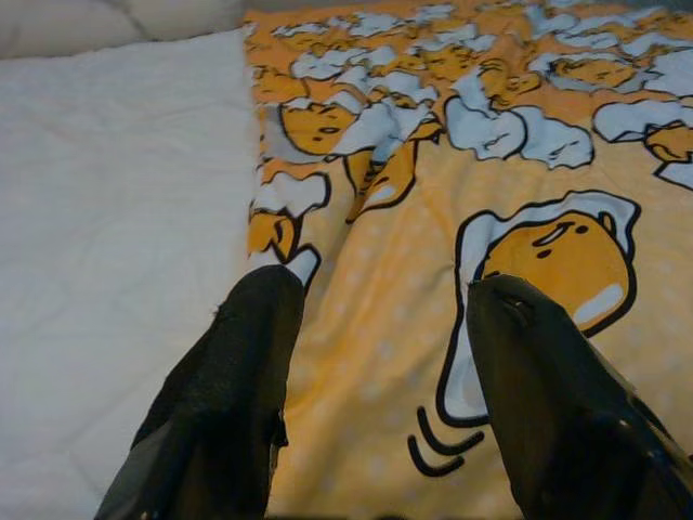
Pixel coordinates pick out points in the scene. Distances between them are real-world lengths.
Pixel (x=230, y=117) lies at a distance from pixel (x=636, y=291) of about 564 millimetres.
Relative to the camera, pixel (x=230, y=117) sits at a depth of 652 millimetres.
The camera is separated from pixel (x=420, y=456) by 259 millimetres.
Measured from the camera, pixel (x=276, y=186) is 453 millimetres away.
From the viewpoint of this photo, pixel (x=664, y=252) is 319 millimetres away.
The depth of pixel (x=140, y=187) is 510 millimetres.
